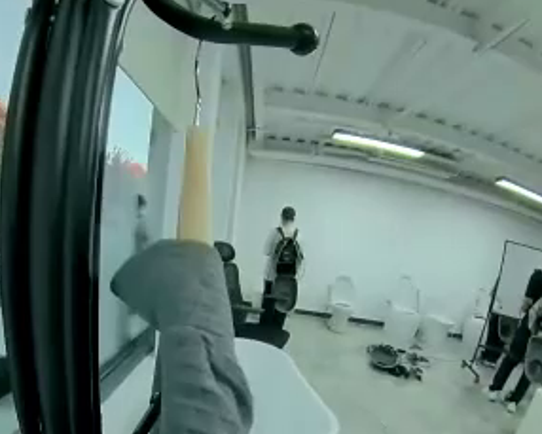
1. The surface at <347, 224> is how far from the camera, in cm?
Roughly 453.1 centimetres.
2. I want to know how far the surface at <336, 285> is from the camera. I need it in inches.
Roughly 169.4 inches.
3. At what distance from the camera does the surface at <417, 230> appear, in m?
It's 4.572 metres away.
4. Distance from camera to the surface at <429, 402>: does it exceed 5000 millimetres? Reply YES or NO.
NO
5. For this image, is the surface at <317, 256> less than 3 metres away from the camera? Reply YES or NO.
NO
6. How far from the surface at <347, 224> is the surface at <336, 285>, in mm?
I get 933 millimetres.
